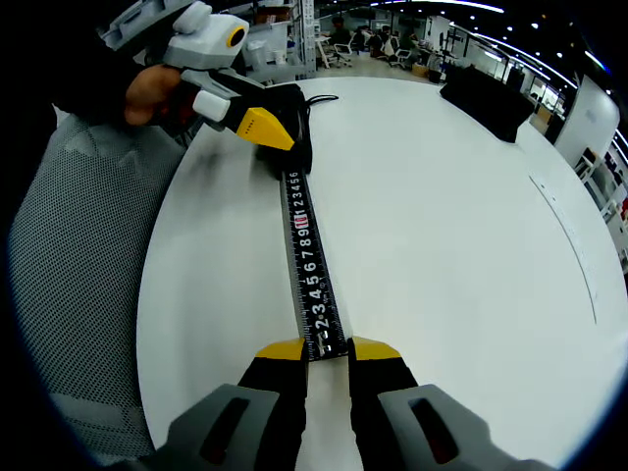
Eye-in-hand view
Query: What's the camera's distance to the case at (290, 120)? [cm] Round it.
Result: 16 cm
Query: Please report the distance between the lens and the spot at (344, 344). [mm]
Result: 110 mm
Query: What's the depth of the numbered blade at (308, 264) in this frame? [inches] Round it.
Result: 5 in
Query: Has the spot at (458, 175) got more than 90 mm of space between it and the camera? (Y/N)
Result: Y
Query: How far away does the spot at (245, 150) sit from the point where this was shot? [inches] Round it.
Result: 10 in
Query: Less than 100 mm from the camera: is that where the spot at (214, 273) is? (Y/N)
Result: N
